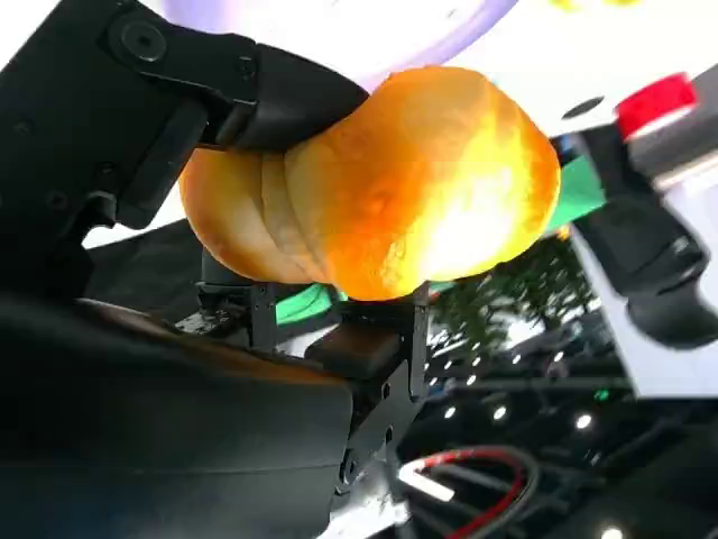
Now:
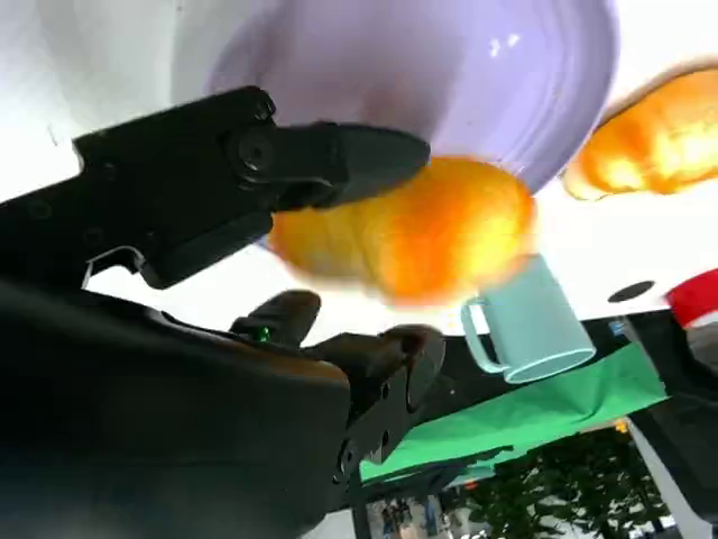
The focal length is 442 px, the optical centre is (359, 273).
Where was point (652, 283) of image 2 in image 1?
[601, 98]
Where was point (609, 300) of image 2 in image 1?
[563, 118]
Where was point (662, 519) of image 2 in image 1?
[590, 303]
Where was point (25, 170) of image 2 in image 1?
out of view
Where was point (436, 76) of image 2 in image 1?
out of view
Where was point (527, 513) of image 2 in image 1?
[481, 313]
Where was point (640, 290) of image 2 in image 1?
[589, 106]
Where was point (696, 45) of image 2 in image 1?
out of view
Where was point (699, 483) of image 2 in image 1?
[622, 271]
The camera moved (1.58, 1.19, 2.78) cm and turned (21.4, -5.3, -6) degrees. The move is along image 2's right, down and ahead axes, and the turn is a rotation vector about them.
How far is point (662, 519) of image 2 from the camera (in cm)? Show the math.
Match in image 1: (590, 303)
Lens distortion: small
Without the rotation = (590, 303) rotated by (-21.4, 5.3, 6) degrees = (662, 522)
Shift in y = 522 - 519 = 3 px, too small to triangulate
Estimated depth ≈ 362.9 cm
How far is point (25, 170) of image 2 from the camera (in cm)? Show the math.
Match in image 1: out of view, so can't triangulate
Estimated depth ≈ 20.6 cm
